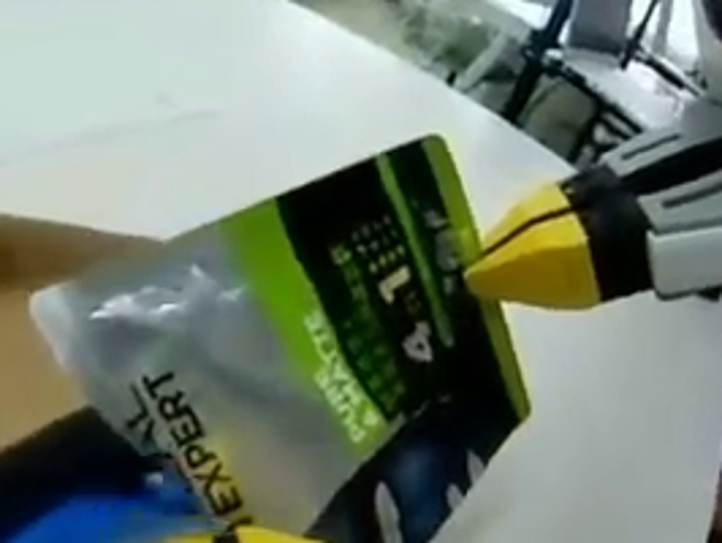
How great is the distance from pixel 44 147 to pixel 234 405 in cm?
35.9

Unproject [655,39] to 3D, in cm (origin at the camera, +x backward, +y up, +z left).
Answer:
(-162.1, 74.3, -101.9)

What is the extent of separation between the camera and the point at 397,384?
177 mm

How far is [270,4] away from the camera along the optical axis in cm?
89.2

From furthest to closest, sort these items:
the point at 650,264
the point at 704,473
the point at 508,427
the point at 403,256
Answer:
the point at 704,473 > the point at 508,427 > the point at 403,256 > the point at 650,264

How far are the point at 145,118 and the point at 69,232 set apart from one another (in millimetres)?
281

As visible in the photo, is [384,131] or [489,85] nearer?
[384,131]

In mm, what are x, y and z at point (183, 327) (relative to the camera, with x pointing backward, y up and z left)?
(-129, -13, 41)

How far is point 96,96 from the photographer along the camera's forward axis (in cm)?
47.6

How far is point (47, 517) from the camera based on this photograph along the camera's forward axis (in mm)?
154

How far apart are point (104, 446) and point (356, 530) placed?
0.298ft

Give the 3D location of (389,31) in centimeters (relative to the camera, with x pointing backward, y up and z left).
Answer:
(-394.9, 173.5, -27.0)

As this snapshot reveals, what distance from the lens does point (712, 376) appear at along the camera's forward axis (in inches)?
20.19

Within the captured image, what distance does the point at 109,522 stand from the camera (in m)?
0.164

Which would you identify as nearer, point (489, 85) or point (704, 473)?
point (704, 473)

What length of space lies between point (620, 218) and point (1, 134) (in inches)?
17.08

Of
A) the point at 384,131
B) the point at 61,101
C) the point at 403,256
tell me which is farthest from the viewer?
the point at 384,131

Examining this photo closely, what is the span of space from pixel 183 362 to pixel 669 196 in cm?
15.9

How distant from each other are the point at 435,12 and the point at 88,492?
2643 mm

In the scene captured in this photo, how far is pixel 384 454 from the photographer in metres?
0.167

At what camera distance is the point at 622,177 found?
0.633ft

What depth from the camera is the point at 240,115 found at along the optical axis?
535 millimetres

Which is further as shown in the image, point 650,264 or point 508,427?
point 508,427
